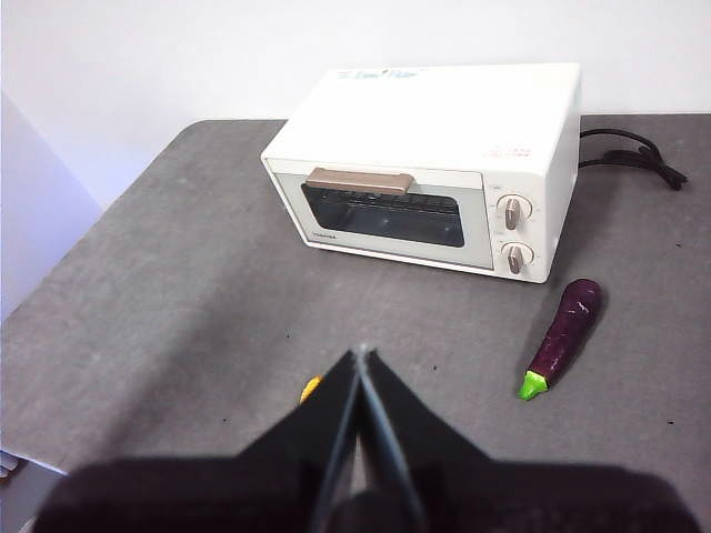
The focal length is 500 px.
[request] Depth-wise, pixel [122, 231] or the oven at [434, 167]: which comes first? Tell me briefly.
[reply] It's the oven at [434, 167].
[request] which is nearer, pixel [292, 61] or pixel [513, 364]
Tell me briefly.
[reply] The closer one is pixel [513, 364].
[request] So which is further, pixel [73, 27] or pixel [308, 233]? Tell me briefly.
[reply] Pixel [73, 27] is the farther one.
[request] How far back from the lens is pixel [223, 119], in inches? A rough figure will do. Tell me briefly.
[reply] Looks like 46 inches.
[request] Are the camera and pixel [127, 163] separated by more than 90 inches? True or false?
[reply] False
